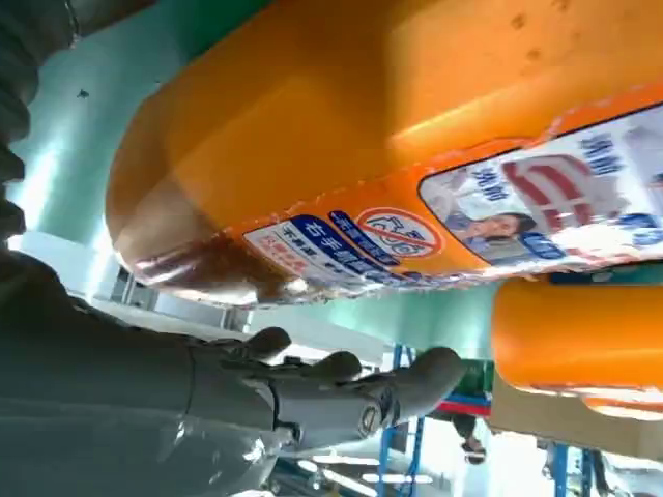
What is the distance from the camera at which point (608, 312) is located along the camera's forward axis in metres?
0.221

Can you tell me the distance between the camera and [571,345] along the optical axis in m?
0.231

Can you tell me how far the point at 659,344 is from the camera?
20.2 centimetres

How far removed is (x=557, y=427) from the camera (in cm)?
67.3

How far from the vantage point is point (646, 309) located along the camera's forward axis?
0.685ft

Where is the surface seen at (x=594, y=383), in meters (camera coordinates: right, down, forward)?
(0.138, 0.071, 0.233)

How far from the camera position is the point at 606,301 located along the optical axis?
224 mm

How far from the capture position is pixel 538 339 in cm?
24.3

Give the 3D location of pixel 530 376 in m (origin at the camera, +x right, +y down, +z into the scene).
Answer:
(0.115, 0.074, 0.256)

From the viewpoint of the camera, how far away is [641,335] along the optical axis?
207mm

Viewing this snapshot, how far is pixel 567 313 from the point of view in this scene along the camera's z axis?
235mm
